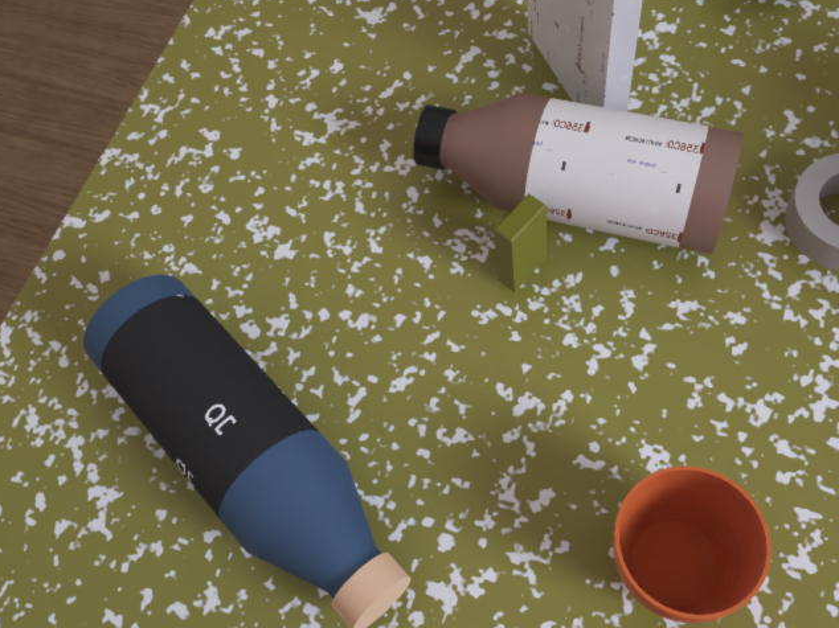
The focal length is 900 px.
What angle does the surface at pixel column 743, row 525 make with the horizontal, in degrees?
84
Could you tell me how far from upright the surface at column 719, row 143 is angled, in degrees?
75
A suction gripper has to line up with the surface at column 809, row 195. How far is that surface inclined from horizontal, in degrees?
0
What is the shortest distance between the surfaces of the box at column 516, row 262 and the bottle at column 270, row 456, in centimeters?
11.3
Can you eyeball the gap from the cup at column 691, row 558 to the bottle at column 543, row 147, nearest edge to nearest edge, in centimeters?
10.9
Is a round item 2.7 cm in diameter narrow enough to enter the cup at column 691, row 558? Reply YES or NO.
YES
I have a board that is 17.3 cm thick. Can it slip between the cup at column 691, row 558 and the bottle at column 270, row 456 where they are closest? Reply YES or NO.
NO
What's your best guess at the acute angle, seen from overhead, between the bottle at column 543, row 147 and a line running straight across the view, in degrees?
18
